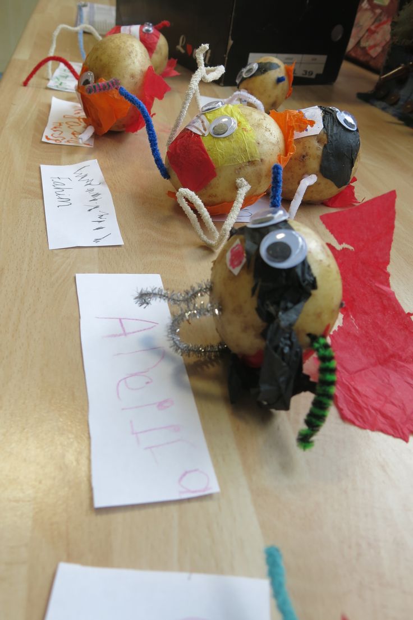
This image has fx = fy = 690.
Operator: The black tape on potato at <278, 327> from the handwritten name card at <138, 397>, distance? [metres]
Robot: 0.077 m.
Operator: between the blue pipe cleaner at <148, 130> and the potato at <244, 303> which is further from camera
Robot: The blue pipe cleaner.
Operator: Not the length, the width: how wide is the potato at <244, 303>? [metres]
Robot: 0.060 m.
Operator: I'm curious how wide the black tape on potato at <278, 327> is. [metres]
Robot: 0.028 m.
Operator: Depth-wise, the red pipe cleaner at <47, 60> or the handwritten name card at <138, 397>: which comes first?
Robot: The handwritten name card.
